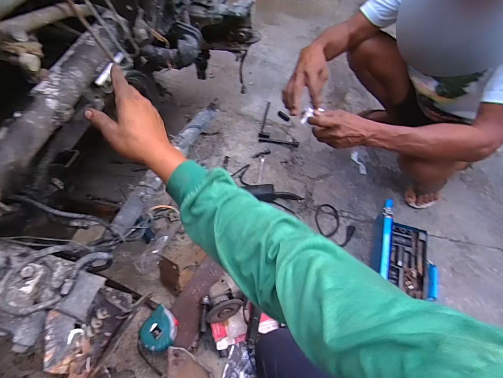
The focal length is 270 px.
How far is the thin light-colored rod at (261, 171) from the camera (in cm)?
105.1
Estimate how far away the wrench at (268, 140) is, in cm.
114.2
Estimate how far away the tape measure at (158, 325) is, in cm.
69.6
